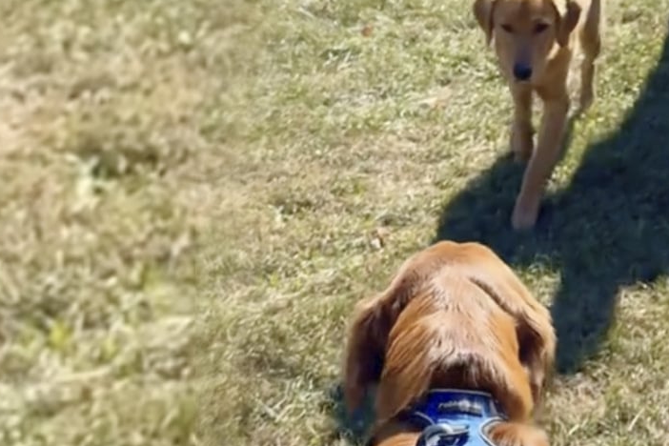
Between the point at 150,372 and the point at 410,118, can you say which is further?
the point at 410,118

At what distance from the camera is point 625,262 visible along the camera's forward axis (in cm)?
468

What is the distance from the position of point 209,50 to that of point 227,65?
0.44 feet

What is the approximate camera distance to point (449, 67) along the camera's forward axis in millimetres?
5853

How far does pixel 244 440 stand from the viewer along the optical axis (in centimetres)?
409

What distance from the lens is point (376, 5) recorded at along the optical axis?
644 centimetres

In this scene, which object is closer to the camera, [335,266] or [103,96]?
[335,266]

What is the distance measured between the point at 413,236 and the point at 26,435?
1.55 meters

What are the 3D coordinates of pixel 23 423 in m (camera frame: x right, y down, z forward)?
(-0.90, 0.58, 4.04)

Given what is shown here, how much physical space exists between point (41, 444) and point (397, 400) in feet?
4.68

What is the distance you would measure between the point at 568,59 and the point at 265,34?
1.73 metres

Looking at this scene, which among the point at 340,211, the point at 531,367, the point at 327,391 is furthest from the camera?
the point at 340,211

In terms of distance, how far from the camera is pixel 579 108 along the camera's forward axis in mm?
5478

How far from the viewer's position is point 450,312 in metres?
2.99

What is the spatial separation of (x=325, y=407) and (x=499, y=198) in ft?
4.13

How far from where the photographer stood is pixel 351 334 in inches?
125

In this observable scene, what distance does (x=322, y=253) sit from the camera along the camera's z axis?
486 cm

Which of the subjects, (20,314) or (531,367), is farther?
(20,314)

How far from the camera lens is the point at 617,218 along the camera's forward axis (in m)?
4.89

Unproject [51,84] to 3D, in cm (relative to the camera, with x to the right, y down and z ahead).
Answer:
(-117, -57, 578)

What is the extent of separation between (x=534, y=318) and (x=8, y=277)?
7.09ft

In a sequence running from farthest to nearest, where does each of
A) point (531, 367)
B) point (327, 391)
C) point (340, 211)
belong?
point (340, 211) → point (327, 391) → point (531, 367)

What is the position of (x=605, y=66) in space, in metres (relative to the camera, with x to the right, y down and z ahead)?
(1.10, -0.64, 5.75)
